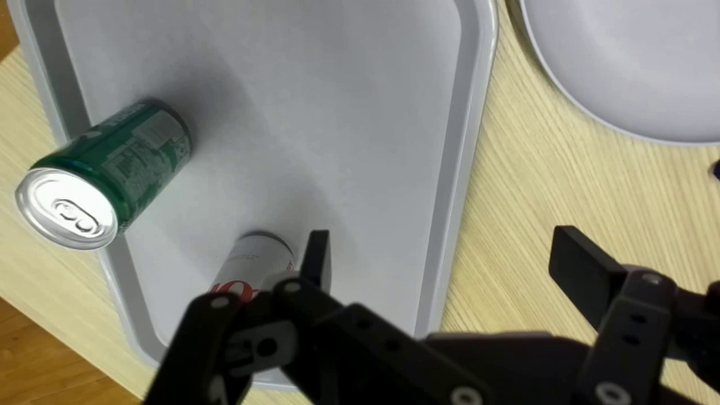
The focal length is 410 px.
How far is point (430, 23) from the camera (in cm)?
25.7
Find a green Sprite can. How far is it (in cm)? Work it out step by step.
Position in the image: (123, 152)
Endpoints: (33, 227), (188, 132)
Size in the image = sqrt((188 - 33)^2 + (227 - 132)^2) = 182 px
Actual size: about 11.0 cm
Distance = focal length * actual size / size in the image = 410 * 11.0 / 182 = 24.8 cm
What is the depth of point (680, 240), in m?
0.326
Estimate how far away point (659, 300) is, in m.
0.099
